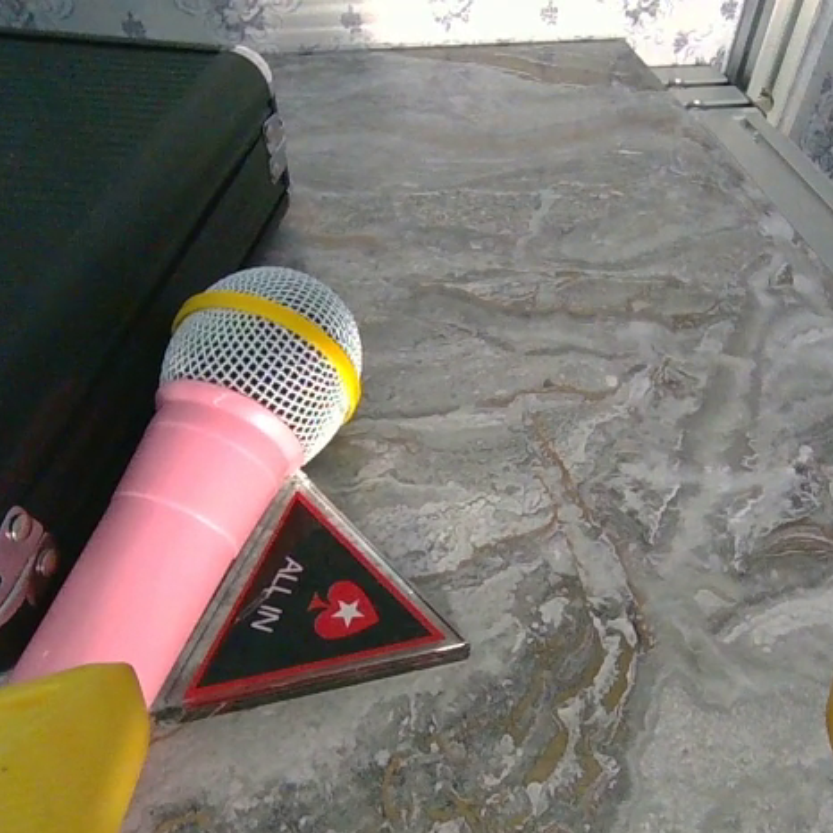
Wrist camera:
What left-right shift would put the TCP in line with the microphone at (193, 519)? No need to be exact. That's 0.06 m to the left.
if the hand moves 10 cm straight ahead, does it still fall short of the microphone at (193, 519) No.
